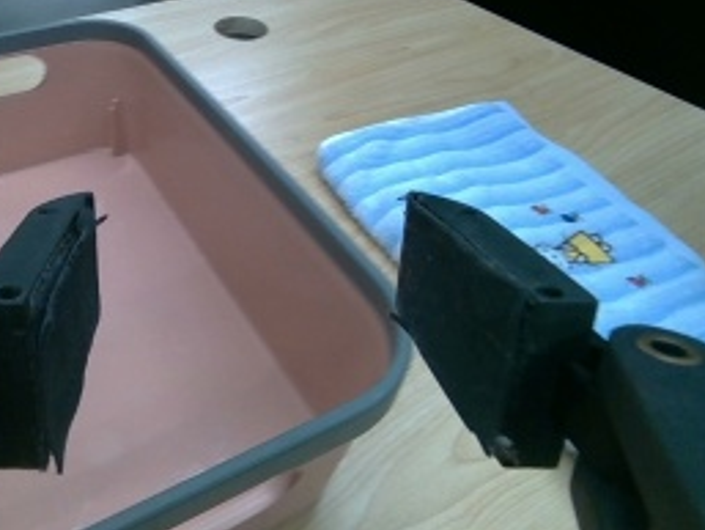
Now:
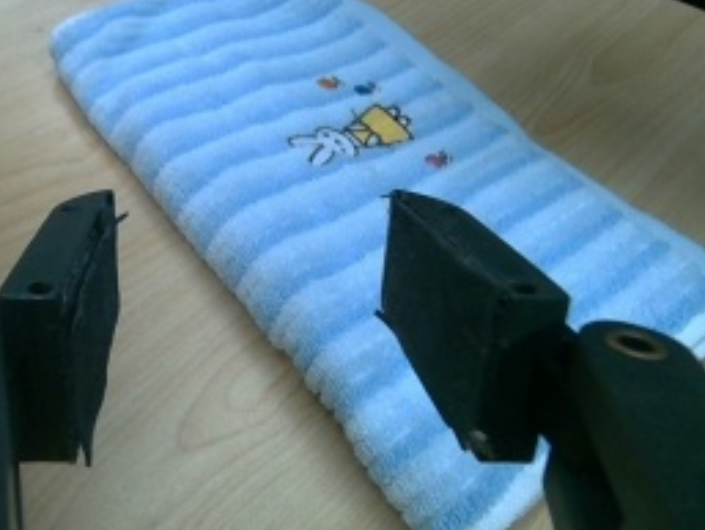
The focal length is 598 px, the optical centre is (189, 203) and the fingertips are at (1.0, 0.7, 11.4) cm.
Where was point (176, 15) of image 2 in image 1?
[413, 141]
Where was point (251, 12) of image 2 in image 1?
[469, 145]
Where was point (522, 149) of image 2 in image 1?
out of view
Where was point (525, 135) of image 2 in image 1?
out of view
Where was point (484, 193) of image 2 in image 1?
[681, 312]
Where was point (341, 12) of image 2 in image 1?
[544, 154]
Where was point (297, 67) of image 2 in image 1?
[514, 194]
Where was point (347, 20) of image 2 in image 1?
[549, 161]
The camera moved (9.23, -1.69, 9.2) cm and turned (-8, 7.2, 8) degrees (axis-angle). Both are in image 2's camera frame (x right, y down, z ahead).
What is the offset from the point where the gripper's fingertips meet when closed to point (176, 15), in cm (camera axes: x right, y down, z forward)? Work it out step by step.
Same point in image 1: (413, 141)
Lens distortion: small
Corrected for the turn = (413, 141) rotated by (8, -7.2, -8) degrees = (319, 33)
Parallax in x = 319 - 176 = 143 px
Pixels from centre = 319 - 189 = 130 px
Depth = (focal length * move right - pixels from centre * move ahead) / parallax = (598 * 9.23 - 130 * 9.2) / 143 = (5519.54 - 1196) / 143 = 4323.54 / 143 = 30.2 cm
Right of the camera = (x - centre x) * depth / focal length = (176 - 189) * 30.2 / 598 = -0.7 cm
Down from the camera = (y - centre y) * depth / focal length = (15 - 203) * 30.2 / 598 = -9.5 cm
Offset = (right, down, depth) - fingertips = (-0.7, -9.5, 30.2) - (1.0, 0.7, 11.4) = (-1.7, -10.2, 18.8) cm
Is that point where the fingertips would close? no
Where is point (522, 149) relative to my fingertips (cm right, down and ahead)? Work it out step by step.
Same point in image 1: out of view, so can't triangulate
Depth by eye ~ 24.5 cm
Right of the camera ~ 13.8 cm
Down from the camera ~ -2.2 cm
Offset = (right, down, depth) - fingertips = (13.8, -2.2, 24.5) - (1.0, 0.7, 11.4) = (12.8, -2.9, 13.1) cm
Is that point where the fingertips would close? no
